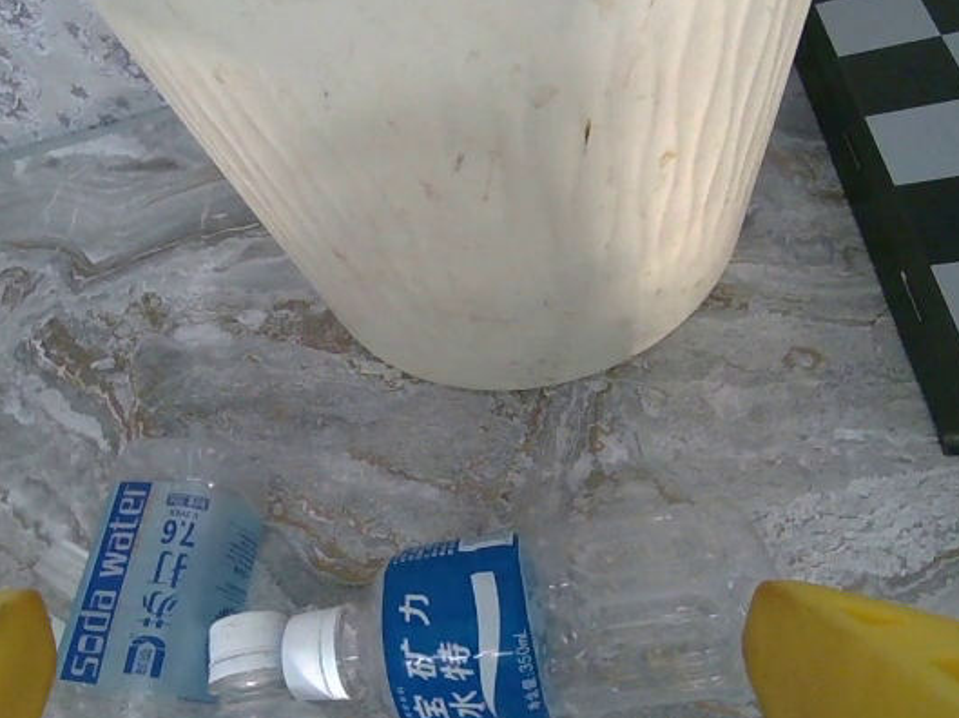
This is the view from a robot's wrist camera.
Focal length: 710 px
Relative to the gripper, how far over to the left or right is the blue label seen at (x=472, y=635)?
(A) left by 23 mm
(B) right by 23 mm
(B) right by 23 mm
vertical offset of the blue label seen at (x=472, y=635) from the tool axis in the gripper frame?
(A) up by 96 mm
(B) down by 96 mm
(B) down by 96 mm
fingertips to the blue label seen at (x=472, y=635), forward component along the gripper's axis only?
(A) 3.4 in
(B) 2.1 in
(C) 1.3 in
(A) 3.4 in
